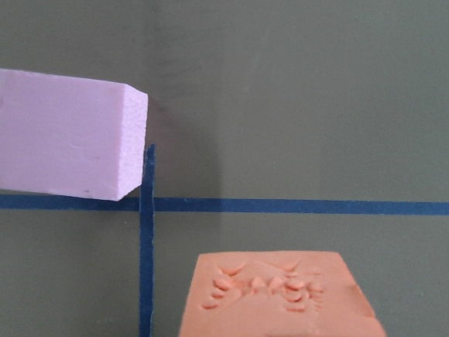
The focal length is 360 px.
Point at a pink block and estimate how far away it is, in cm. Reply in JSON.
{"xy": [73, 131], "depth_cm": 18.0}
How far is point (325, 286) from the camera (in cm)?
12.4
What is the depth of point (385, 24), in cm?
25.2
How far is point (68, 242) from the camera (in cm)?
24.1
